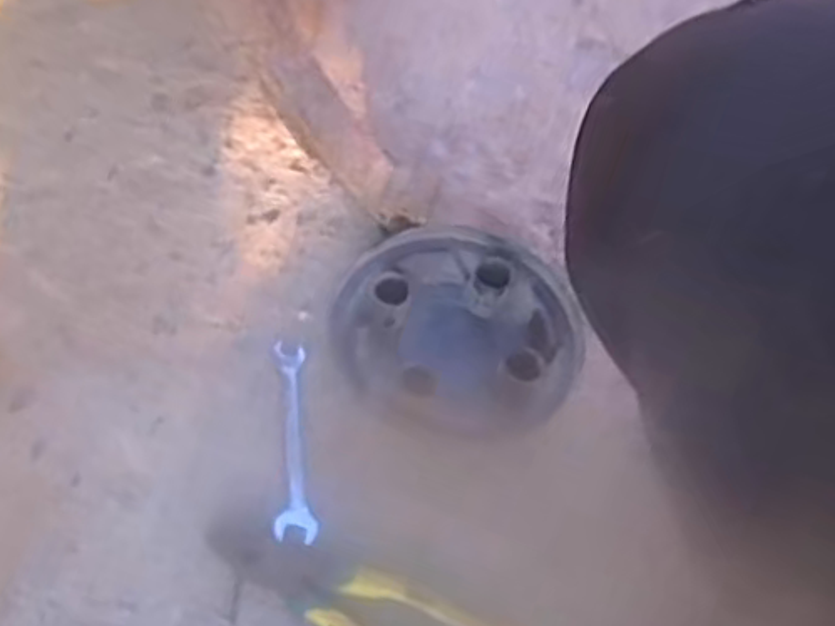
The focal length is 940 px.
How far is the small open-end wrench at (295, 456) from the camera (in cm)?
61.9
